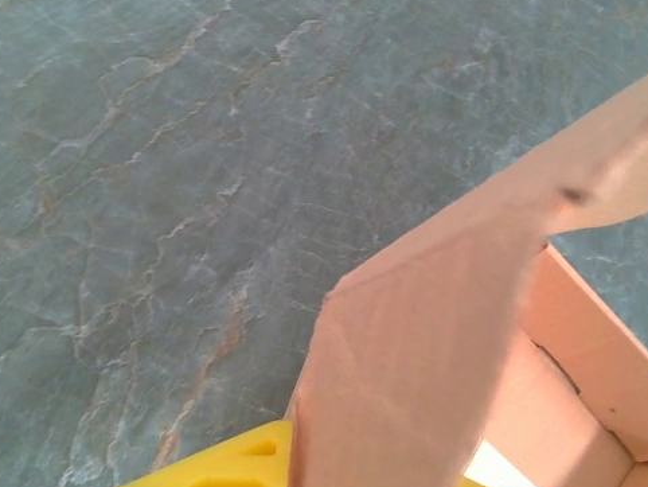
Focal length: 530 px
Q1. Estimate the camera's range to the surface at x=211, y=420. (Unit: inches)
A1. 7.4

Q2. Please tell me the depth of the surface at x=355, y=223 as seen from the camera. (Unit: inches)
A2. 9.7

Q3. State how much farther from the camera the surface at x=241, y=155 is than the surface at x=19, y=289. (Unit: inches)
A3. 2.2

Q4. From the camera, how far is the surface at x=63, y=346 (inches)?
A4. 7.1

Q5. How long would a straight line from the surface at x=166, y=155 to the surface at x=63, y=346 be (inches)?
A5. 3.6

